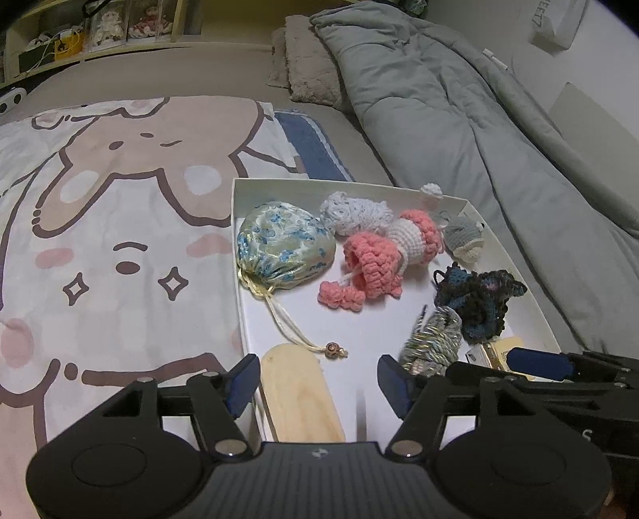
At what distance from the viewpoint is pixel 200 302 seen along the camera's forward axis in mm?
234

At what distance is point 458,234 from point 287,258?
221 millimetres

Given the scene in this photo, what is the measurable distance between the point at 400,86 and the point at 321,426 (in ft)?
2.003

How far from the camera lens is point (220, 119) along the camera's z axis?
1.310 ft

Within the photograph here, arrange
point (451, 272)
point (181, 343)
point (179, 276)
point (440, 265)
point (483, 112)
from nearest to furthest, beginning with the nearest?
point (181, 343) < point (179, 276) < point (451, 272) < point (440, 265) < point (483, 112)

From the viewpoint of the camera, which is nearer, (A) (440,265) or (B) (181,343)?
(B) (181,343)

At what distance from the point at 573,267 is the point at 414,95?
0.441 meters

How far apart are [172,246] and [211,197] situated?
7.9 cm

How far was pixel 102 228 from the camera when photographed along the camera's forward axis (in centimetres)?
24.2

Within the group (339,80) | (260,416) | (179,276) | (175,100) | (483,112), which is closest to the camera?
(260,416)

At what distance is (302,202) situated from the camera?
0.992ft

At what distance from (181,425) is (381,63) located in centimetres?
70.3

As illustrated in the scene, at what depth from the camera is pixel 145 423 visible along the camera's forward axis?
6.3cm

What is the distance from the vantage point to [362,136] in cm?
56.2

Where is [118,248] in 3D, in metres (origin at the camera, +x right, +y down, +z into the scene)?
(-0.194, -0.041, 0.237)

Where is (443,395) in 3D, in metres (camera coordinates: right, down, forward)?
(0.039, 0.033, 0.085)

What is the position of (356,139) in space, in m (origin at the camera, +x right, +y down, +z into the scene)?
(0.075, -0.307, 0.544)

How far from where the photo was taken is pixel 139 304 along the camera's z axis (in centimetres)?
21.6

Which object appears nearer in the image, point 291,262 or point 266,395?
point 266,395

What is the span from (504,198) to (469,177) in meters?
0.066

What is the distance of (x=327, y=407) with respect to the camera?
188 millimetres

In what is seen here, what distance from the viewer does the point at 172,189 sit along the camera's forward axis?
29.7cm
